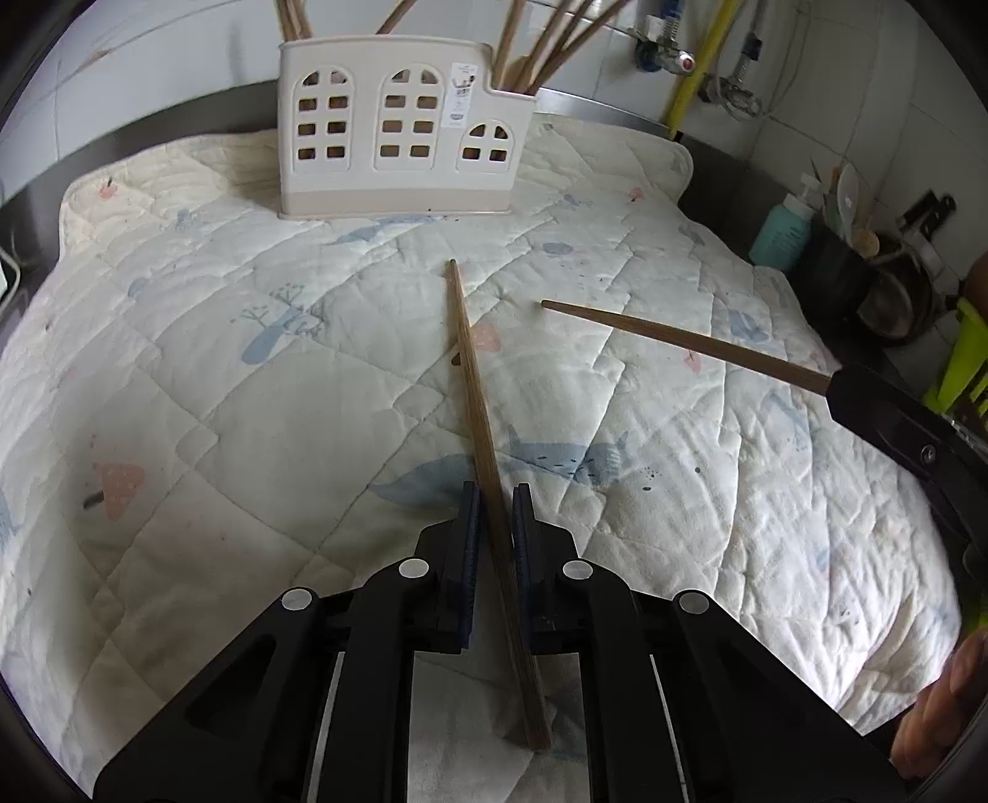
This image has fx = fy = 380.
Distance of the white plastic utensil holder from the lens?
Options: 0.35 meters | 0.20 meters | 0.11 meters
0.20 meters

